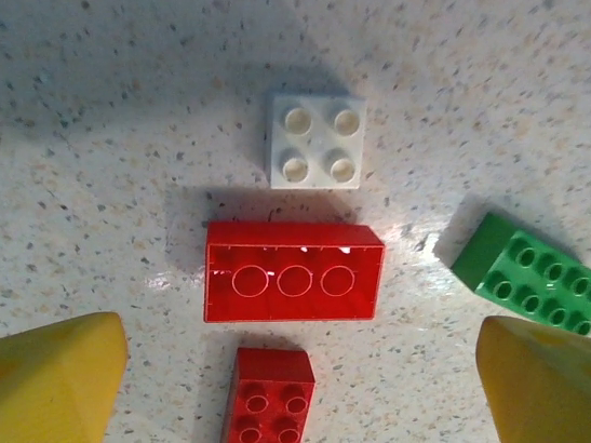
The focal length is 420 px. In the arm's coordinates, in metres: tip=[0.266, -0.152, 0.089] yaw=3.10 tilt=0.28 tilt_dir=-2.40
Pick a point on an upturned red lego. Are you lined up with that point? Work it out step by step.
Upturned red lego: pixel (294, 271)
Spot straight below the gripper: (267, 237)
Offset right in the image ≈ 0.011 m
Offset up in the image ≈ -0.016 m
Image right, in the arm's axes = (cos(yaw), sin(yaw)) = (cos(3.10), sin(3.10)) = (-0.999, 0.042)
Image up, in the arm's axes = (-sin(yaw), cos(yaw)) = (-0.042, -0.999)
Move = offset right × image right + offset up × image up = 0.011 × (-0.999, 0.042) + (-0.016) × (-0.042, -0.999) = (-0.010, 0.016) m
Goal = tip + move = (0.266, -0.152) + (-0.010, 0.016) = (0.256, -0.136) m
Length of the move = √((-0.010)² + 0.016²) = 0.019 m
Lined up (within 0.02 m)? 0.019 < 0.02, so yes
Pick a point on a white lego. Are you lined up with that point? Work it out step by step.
White lego: pixel (316, 141)
Spot straight below the gripper: (267, 237)
Offset right in the image ≈ 0.017 m
Offset up in the image ≈ 0.034 m
Image right, in the arm's axes = (cos(yaw), sin(yaw)) = (cos(3.10), sin(3.10)) = (-0.999, 0.042)
Image up, in the arm's axes = (-sin(yaw), cos(yaw)) = (-0.042, -0.999)
Move = offset right × image right + offset up × image up = 0.017 × (-0.999, 0.042) + 0.034 × (-0.042, -0.999) = (-0.018, -0.033) m
Goal = tip + move = (0.266, -0.152) + (-0.018, -0.033) = (0.248, -0.185) m
Length of the move = √((-0.018)² + (-0.033)²) = 0.038 m
Lined up (within 0.02 m)? 0.038 ≥ 0.02, so no
